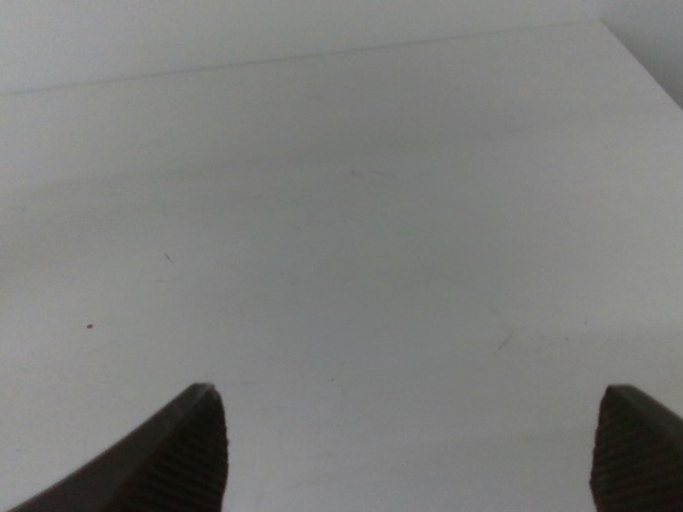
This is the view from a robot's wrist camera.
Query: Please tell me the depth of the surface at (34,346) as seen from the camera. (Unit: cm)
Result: ~34.4 cm
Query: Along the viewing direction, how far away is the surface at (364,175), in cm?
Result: ~43.3 cm
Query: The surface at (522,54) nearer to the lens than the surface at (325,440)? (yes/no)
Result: no
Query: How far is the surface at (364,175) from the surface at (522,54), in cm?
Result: ~22.4 cm
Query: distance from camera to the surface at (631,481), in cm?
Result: ~10.0 cm
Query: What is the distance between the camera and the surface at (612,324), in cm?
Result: ~29.1 cm
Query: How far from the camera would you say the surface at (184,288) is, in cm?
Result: ~36.5 cm
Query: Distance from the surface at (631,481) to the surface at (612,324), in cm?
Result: ~20.7 cm
